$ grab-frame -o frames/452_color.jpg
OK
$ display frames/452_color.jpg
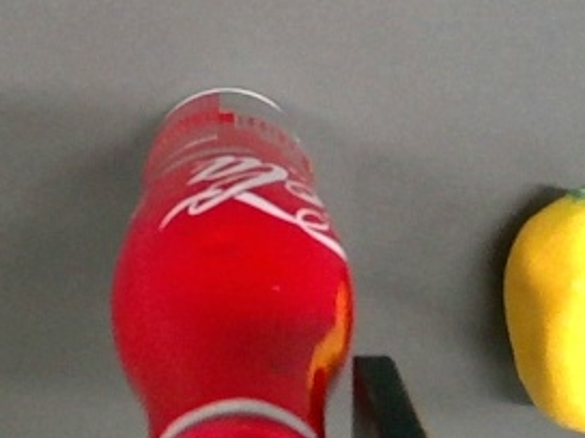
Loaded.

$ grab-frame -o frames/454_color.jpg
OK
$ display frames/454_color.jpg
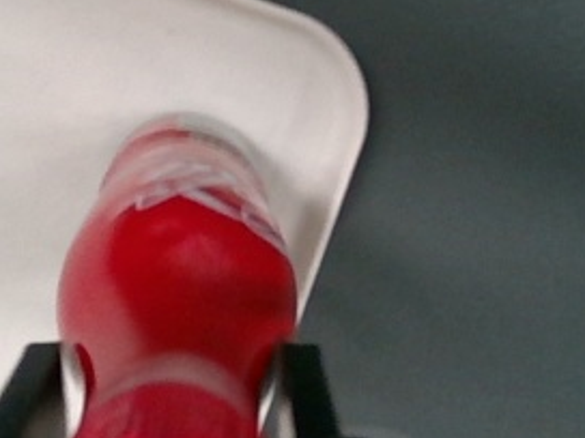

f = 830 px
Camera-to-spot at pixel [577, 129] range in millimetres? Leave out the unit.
304

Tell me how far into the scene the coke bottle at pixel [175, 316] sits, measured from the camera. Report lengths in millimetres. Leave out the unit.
146

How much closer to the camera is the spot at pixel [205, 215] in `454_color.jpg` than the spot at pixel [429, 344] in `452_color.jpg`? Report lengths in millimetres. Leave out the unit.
151

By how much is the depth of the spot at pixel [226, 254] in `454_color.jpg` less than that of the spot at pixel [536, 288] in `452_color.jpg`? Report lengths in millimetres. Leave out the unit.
125

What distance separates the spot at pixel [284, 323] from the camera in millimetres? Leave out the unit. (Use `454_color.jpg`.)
162

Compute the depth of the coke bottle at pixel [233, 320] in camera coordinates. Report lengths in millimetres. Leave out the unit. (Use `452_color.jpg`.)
146

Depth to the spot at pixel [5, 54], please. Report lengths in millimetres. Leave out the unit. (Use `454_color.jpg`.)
272

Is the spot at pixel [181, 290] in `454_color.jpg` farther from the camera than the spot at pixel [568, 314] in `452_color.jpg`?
nope

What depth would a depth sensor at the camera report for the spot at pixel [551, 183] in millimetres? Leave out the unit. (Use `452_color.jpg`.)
299

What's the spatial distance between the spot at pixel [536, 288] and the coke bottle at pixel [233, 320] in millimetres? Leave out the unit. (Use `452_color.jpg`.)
165

